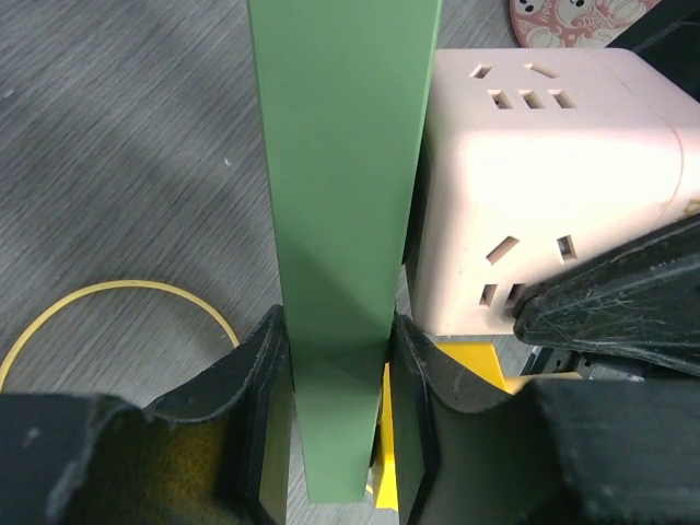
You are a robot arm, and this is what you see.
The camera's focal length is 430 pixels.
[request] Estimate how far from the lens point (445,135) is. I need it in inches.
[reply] around 3.2 inches
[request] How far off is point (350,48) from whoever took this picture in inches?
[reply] around 2.7 inches
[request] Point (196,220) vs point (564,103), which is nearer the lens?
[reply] point (564,103)
